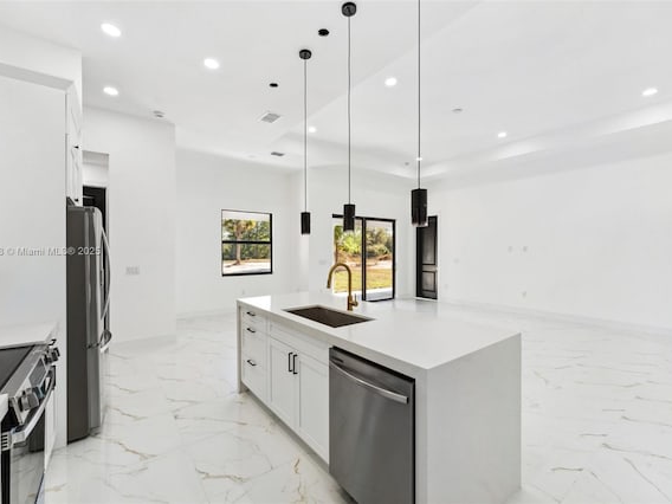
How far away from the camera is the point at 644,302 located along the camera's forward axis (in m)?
5.38

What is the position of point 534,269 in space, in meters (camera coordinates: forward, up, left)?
(6.66, -0.35, -3.98)

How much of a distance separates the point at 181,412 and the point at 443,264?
7.02 meters

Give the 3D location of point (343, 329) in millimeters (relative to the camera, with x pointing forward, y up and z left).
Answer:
(1979, -471, -43)

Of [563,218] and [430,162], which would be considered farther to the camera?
[430,162]

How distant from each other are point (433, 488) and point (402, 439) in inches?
8.5

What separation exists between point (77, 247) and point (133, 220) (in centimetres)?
224

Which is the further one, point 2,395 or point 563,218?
point 563,218

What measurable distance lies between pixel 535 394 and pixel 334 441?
2349 millimetres

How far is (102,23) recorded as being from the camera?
251cm

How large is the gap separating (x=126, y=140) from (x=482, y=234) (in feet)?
23.2

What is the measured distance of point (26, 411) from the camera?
49.4 inches

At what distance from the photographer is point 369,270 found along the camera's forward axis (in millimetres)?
8268

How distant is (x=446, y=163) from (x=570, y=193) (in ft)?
7.91

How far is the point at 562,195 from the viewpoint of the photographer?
6.27 metres

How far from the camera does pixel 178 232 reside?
238 inches

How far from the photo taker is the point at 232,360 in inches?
157

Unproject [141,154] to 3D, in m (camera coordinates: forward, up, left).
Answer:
(4.40, 1.34, 2.68)

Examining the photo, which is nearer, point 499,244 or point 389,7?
point 389,7

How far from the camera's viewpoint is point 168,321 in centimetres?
466

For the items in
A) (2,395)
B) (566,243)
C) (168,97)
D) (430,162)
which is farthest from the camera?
(430,162)

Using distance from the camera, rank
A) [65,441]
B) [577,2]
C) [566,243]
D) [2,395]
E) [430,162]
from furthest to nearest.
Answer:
[430,162] → [566,243] → [577,2] → [65,441] → [2,395]

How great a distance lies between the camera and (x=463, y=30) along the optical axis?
291cm
